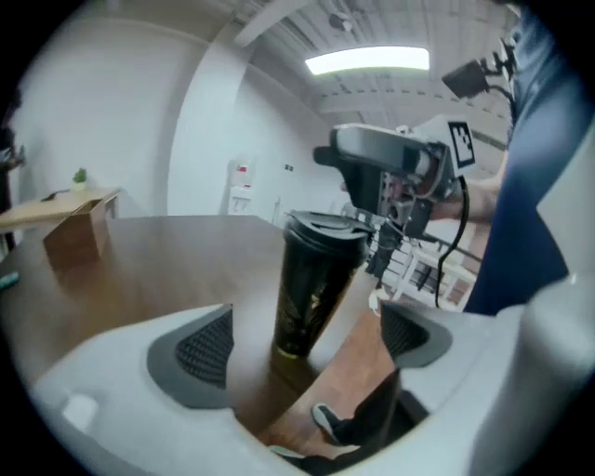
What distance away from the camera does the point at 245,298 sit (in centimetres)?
24.6

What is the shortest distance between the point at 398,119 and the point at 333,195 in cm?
215.5

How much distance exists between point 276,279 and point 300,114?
258.8 cm

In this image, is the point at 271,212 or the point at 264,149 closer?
the point at 264,149

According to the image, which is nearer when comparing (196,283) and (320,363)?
(320,363)

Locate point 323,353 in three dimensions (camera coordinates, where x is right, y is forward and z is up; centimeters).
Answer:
(3.4, 17.7, -18.4)

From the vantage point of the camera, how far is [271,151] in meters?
1.851

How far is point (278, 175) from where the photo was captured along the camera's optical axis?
83.01 inches

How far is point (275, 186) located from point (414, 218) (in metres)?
2.233

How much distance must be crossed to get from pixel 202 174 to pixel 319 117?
226.7 cm

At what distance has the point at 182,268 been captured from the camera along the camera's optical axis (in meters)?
0.260

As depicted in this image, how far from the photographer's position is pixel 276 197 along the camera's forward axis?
2.253 metres

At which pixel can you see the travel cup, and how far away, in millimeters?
(311, 288), 116 millimeters

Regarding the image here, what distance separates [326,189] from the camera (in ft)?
10.206

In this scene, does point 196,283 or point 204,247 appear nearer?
point 196,283

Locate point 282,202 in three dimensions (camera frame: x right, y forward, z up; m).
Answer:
(-0.330, 2.374, 0.575)

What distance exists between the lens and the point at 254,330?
0.189 m

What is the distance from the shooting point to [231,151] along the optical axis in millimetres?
1472
